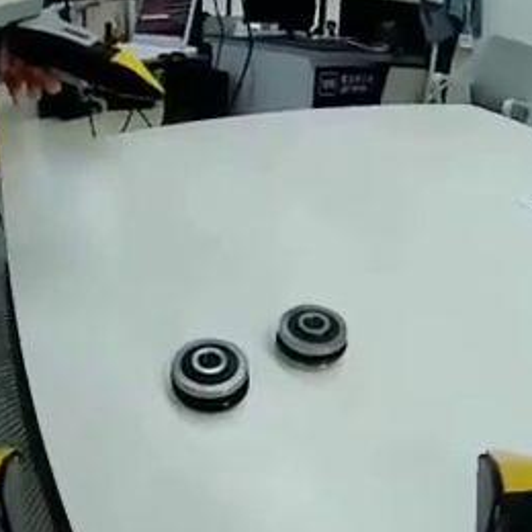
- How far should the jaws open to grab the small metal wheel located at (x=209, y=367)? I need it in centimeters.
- ~4.2 centimetres
